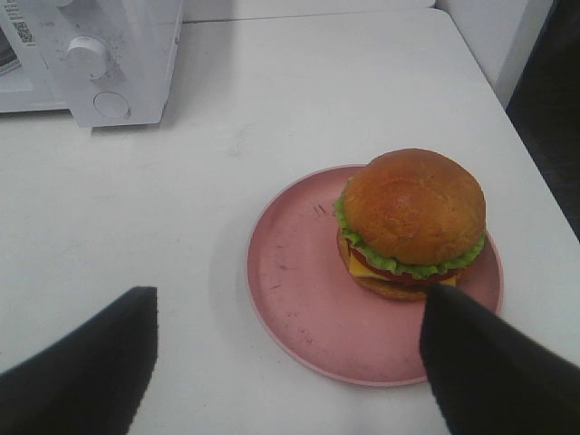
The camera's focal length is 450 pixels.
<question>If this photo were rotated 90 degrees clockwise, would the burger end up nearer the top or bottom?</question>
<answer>bottom</answer>
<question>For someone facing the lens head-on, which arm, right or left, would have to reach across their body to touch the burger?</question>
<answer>right</answer>
